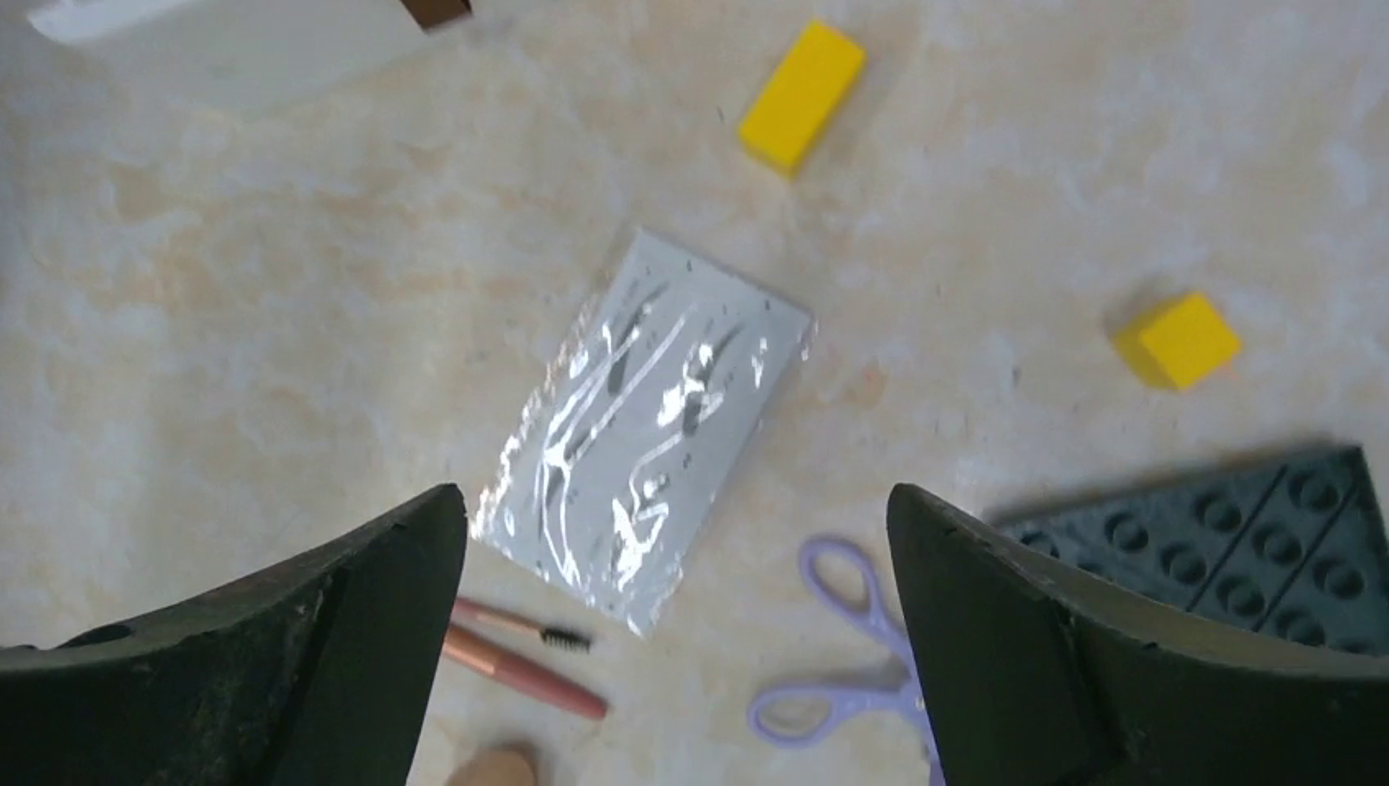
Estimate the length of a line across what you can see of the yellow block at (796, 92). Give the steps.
Real size ≈ 2.6 cm
Edge pixels: (771, 76), (830, 115)
Size in the image = √((830 − 771)² + (115 − 76)²) = 71 px
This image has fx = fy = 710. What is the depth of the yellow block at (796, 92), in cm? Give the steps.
Depth = focal length × real size ÷ size in the image = 710 × 2.6 ÷ 71 = 26.0 cm
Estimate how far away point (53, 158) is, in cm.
34.1
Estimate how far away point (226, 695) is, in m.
0.070
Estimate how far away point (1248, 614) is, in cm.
25.7
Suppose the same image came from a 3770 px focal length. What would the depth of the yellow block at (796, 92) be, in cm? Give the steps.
Depth = focal length × real size ÷ size in the image = 3770 × 2.6 ÷ 71 = 138.1 cm
